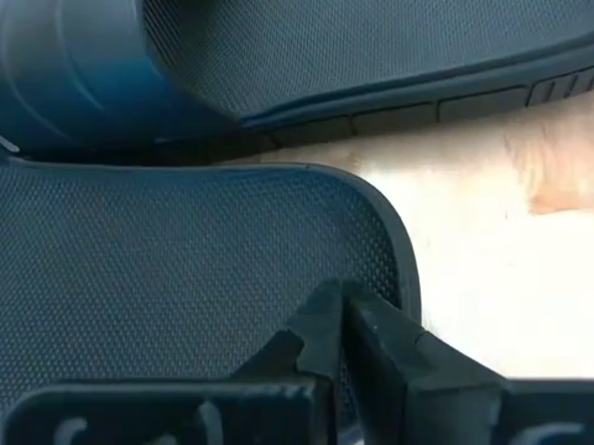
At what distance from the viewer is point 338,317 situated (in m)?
0.080

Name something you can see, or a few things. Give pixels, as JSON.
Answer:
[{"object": "textured footbed", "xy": [128, 272]}]

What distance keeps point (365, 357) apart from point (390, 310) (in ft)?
0.039

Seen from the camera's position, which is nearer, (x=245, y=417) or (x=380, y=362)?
(x=245, y=417)

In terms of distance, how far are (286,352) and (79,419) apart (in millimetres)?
34

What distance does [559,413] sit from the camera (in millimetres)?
35

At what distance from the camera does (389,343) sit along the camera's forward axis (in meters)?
0.068

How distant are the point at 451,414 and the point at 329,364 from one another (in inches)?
0.88

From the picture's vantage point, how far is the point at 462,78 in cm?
14.1

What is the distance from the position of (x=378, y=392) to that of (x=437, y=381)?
17 millimetres

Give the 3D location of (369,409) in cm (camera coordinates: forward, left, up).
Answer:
(7.6, -1.4, -3.6)

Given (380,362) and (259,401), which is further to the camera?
(380,362)

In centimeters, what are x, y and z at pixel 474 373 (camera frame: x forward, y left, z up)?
(5.7, -2.6, -2.2)

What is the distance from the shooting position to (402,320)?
78 mm

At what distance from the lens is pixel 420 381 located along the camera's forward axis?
0.183ft

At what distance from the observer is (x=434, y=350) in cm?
6.6

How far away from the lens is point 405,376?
58mm
